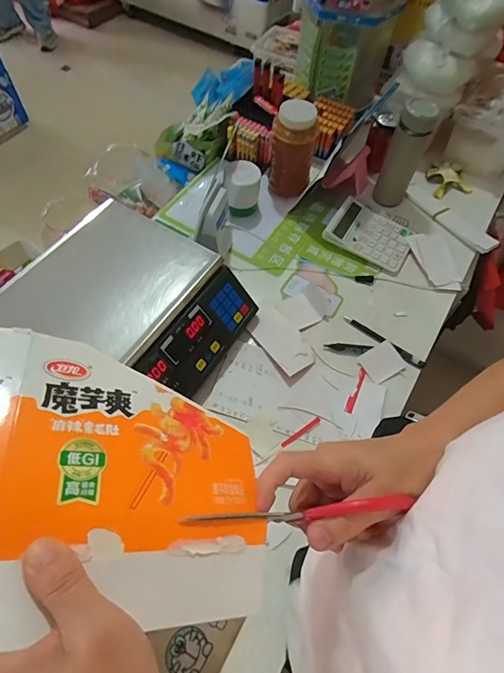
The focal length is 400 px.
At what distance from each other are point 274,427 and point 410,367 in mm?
254

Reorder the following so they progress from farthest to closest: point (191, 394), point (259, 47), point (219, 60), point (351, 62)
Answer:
point (219, 60), point (259, 47), point (351, 62), point (191, 394)

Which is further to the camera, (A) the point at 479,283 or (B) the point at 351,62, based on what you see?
(A) the point at 479,283

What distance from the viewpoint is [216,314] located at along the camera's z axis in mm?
635

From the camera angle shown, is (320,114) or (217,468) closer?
(217,468)

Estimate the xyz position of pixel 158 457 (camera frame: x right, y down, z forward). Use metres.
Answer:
(-0.062, 0.079, 0.265)

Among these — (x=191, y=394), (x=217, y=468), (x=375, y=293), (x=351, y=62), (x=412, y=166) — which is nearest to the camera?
(x=217, y=468)

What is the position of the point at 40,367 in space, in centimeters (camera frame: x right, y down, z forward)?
(-13.9, 2.0, 26.5)

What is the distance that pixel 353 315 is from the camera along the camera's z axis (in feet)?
2.379

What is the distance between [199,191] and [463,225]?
561 mm

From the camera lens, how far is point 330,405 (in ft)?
2.111

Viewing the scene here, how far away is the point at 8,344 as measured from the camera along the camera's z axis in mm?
263

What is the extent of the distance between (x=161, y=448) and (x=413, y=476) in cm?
17.3

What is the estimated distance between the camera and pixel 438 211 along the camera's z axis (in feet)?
2.830

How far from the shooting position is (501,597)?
0.189m

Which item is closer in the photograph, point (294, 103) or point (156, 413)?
point (156, 413)

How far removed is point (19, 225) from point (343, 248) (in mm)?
1588

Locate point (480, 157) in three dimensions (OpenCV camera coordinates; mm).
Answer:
(510, -400, 899)

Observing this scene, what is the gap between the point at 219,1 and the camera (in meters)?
2.043

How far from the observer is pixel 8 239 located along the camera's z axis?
1.758m

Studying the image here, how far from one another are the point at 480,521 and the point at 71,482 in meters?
0.227

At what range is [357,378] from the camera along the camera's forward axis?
66.6 centimetres

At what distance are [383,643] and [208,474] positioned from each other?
0.450 feet
